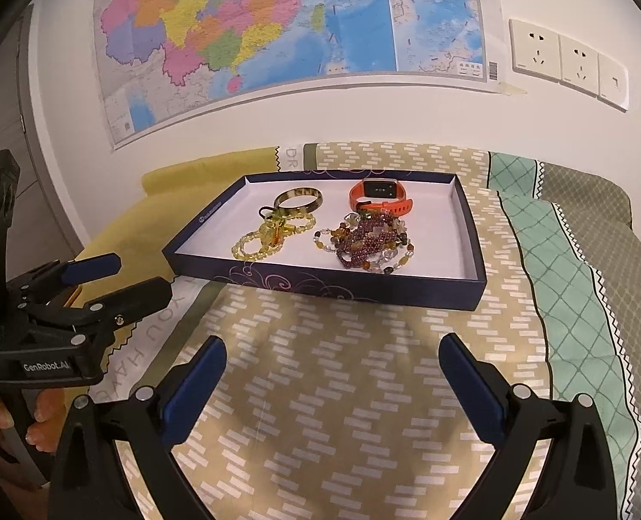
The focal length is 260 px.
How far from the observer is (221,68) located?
361 millimetres

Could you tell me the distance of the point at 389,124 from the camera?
35.5cm

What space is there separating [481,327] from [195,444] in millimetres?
210

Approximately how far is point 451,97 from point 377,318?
1.100ft

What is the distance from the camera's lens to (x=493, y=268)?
199mm

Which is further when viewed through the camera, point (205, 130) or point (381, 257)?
point (205, 130)

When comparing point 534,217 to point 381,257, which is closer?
point 381,257

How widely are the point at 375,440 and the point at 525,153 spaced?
43.1 cm

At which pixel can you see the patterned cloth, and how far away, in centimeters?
(351, 394), 14.3 centimeters

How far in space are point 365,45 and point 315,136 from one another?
0.177 meters

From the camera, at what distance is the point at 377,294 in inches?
7.35

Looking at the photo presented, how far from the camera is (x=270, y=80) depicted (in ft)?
1.185

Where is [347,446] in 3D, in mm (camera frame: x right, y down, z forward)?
(13, 102, 118)

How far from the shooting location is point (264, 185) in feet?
1.211

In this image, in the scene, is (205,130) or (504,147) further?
(205,130)

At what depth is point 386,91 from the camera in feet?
1.064

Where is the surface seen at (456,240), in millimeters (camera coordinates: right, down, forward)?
(133, -19, 234)

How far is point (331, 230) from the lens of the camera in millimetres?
275
